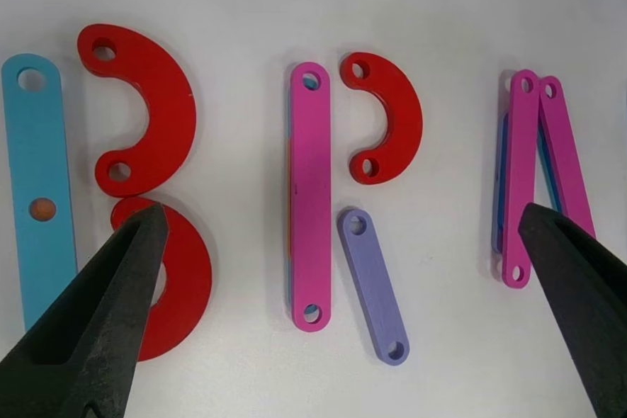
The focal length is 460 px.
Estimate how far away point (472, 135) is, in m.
0.272
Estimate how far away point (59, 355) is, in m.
0.077
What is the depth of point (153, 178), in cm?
19.9
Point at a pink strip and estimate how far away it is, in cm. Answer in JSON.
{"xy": [311, 114], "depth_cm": 22.1}
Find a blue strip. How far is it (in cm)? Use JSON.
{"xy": [34, 108], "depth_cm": 17.7}
